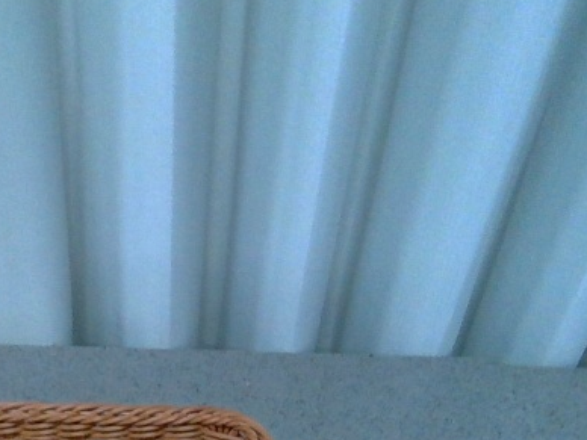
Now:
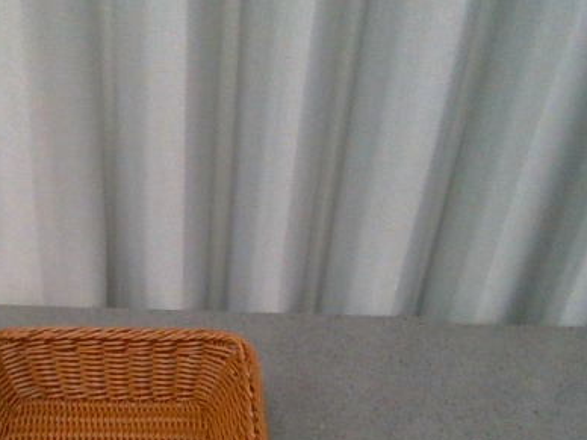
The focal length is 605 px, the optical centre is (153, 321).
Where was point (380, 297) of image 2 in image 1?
[426, 331]
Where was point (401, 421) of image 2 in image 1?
out of view
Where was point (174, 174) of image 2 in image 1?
[159, 176]
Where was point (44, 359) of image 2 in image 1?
out of view
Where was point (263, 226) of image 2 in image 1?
[277, 243]
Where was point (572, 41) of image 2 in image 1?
out of view
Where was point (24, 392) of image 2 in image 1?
out of view
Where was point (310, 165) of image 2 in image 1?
[342, 164]
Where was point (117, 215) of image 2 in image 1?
[83, 228]
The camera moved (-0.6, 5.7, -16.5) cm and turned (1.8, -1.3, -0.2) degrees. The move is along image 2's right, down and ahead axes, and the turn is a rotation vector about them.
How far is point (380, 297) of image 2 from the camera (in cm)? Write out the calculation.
Same point in image 1: (426, 331)
Lens distortion: small
Without the rotation = (426, 331) rotated by (-1.8, 1.3, 0.2) degrees = (443, 351)
Parallax in x = 443 - 380 = 63 px
Pixels from centre = 443 - 153 = 290 px
Depth = (focal length · move right - pixels from centre · move ahead) / parallax = (605 · (-0.6) - 290 · (-16.5)) / 63 = (-363 - (-4785)) / 63 = 4422 / 63 = 70.2 cm
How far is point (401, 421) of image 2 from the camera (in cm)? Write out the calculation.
Same point in image 1: out of view, so can't triangulate
Estimated depth ≈ 54.1 cm
